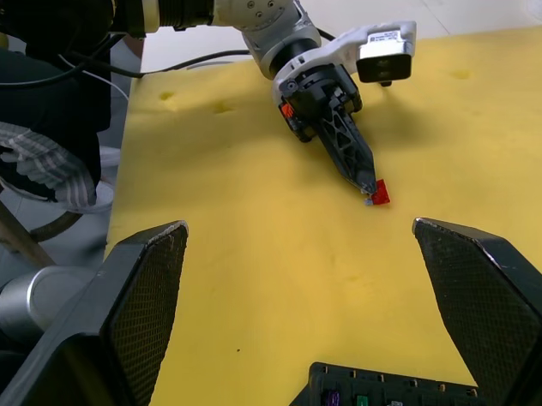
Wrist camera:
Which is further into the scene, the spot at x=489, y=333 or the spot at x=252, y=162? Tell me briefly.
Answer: The spot at x=252, y=162 sits farther back.
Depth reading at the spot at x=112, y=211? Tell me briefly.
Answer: 10.6 inches, roughly.
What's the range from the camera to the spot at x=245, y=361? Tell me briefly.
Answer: Roughly 7.9 inches.
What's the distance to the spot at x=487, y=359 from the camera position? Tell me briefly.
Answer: Maybe 2.8 inches.
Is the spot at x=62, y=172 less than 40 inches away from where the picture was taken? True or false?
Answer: True
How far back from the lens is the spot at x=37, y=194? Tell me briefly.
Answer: It's 30.2 inches away.
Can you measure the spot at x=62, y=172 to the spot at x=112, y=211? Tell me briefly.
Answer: Somewhere around 19.3 inches.
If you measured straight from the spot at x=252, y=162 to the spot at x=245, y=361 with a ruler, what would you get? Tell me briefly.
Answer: Roughly 6.4 inches in a straight line.
